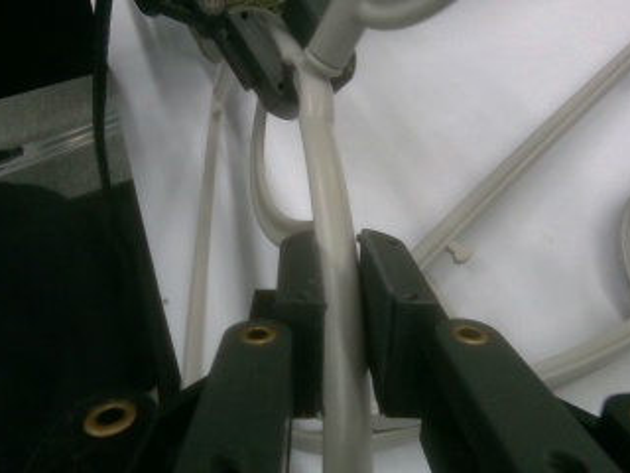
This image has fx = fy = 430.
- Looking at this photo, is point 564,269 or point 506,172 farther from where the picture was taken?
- Point 506,172, I'd say.
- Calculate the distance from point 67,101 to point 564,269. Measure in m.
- My estimate is 1.467 metres.
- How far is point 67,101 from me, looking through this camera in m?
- The camera is 1.294 metres from point 67,101.
